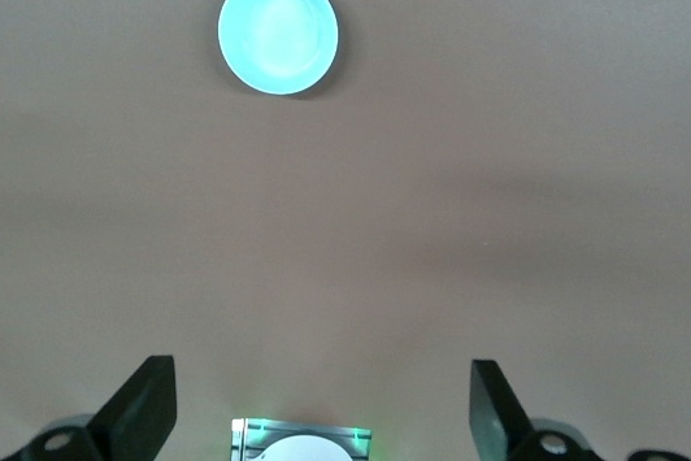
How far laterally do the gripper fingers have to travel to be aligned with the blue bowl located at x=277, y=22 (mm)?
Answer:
left 75mm
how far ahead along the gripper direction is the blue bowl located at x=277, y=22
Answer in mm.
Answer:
399mm
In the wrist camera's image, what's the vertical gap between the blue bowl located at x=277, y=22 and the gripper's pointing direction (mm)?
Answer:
up 192mm
